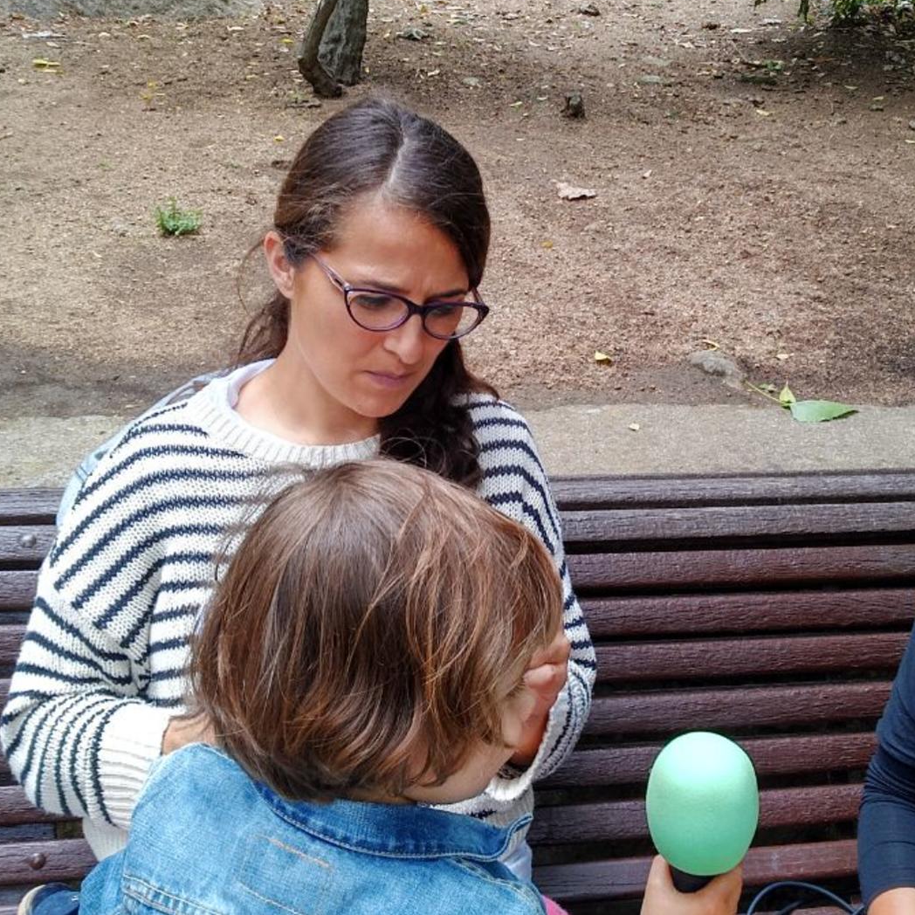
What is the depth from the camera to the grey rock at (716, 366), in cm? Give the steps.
Opposite edges: (691, 353), (744, 379)
True span across the view ≈ 19.3 cm
Apparent span = √((744 − 691)² + (379 − 353)²) = 59 px
Focal length ≈ 1400 px
Depth = focal length × true span ÷ apparent span = 1400 × 19.3 ÷ 59 = 458.0 cm
